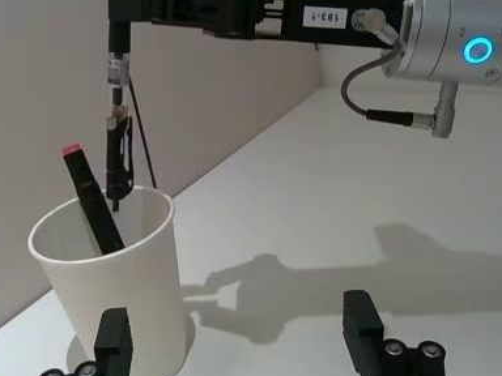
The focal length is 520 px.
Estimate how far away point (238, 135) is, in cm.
66.7
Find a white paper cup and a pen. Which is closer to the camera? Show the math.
White paper cup: pixel (137, 277), depth ~ 28.8 cm
Pen: pixel (90, 199), depth ~ 33.0 cm
Depths: 28.8 < 33.0
Closer to the camera: white paper cup
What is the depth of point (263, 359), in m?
0.345
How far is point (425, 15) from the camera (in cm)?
24.1
